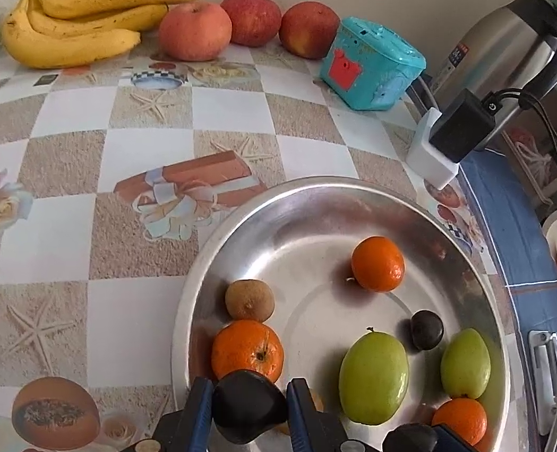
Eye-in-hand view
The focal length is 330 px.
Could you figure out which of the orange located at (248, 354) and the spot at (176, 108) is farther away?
spot at (176, 108)
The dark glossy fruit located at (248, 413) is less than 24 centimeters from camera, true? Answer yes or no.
Yes
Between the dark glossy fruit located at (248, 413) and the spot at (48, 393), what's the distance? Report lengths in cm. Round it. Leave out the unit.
11
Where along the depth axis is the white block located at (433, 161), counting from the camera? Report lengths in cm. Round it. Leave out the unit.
29
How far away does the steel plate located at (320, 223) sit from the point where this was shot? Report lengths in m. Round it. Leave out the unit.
0.21
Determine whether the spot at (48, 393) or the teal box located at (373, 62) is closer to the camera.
spot at (48, 393)
